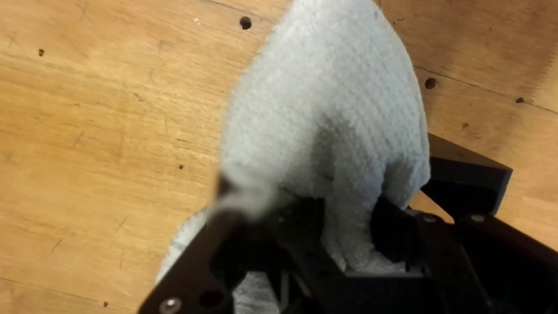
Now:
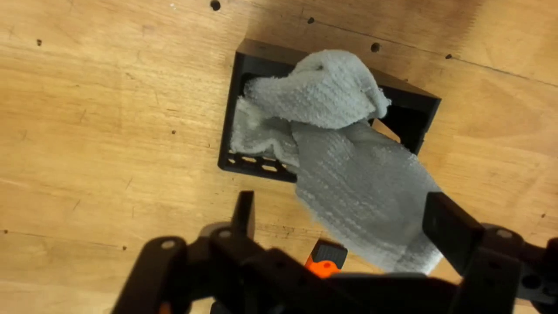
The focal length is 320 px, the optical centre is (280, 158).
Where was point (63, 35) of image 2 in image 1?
[70, 46]
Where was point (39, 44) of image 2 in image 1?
[41, 55]
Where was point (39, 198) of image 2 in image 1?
[15, 233]
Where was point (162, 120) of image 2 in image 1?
[170, 152]
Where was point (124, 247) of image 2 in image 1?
[106, 304]
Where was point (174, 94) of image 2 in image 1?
[187, 122]
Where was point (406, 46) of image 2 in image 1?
[468, 85]
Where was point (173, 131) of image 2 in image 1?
[181, 166]
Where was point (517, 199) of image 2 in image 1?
out of view
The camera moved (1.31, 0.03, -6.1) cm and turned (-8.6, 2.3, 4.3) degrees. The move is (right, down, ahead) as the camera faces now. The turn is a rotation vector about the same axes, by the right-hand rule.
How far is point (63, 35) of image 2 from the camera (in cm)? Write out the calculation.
Same point in image 1: (70, 46)
Lens distortion: small
With the camera's turn undone = (70, 46) rotated by (8.6, -2.3, -4.3) degrees = (26, 3)
Shift in x = 26 − 63 = -37 px
Pixels from centre = 26 − 280 = -254 px
Depth = (focal length × move right − pixels from centre × move ahead) / shift = (320 × 1.31 − (-254) × (-6.1)) / (-37) = (419.2 − 1549.4) / (-37) = -1130.2 / (-37) = 30.5 cm
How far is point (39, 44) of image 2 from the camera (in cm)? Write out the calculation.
Same point in image 1: (41, 55)
Lens distortion: small
With the camera's turn undone = (41, 55) rotated by (8.6, -2.3, -4.3) degrees = (-5, 15)
Shift in x = -5 − 39 = -44 px
Pixels from centre = -5 − 280 = -285 px
Depth = (focal length × move right − pixels from centre × move ahead) / shift = (320 × 1.31 − (-285) × (-6.1)) / (-44) = (419.2 − 1738.5) / (-44) = -1319.3 / (-44) = 30.0 cm
